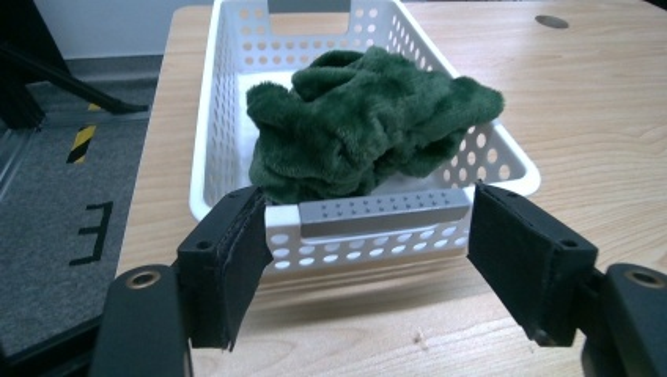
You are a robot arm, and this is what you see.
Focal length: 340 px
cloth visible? yes
